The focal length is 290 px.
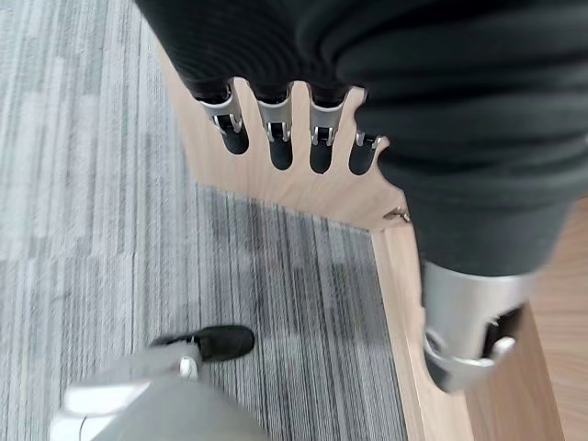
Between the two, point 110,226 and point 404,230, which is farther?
point 404,230

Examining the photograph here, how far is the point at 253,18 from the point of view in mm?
62

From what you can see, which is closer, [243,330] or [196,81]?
[196,81]

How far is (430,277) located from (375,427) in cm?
62.9

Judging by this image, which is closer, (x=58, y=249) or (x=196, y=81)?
(x=196, y=81)

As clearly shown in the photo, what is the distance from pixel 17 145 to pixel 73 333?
0.370 metres

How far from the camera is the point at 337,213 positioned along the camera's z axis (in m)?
0.585

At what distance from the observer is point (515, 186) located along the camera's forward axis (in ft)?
0.177

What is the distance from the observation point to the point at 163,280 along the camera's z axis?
538 mm

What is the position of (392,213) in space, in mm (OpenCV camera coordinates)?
(171, -43, 536)

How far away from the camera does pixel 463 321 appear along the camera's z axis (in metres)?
0.074

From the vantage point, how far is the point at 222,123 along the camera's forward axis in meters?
0.137

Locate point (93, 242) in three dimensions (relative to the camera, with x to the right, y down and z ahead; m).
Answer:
(-0.381, 0.011, 0.527)

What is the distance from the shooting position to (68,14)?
2.054ft

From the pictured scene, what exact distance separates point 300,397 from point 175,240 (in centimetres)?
38.7

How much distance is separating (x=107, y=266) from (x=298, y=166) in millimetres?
391

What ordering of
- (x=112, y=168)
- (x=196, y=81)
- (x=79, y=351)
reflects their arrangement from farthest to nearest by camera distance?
(x=112, y=168) > (x=79, y=351) > (x=196, y=81)

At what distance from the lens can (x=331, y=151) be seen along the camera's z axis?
0.175 metres

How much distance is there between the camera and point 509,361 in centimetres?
58.6

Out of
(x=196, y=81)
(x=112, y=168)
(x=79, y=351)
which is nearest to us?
(x=196, y=81)

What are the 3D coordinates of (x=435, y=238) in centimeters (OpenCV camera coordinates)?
(3.2, 0.1, 6.8)

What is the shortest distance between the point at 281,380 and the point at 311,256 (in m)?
0.250

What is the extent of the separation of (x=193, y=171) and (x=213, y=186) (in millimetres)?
55
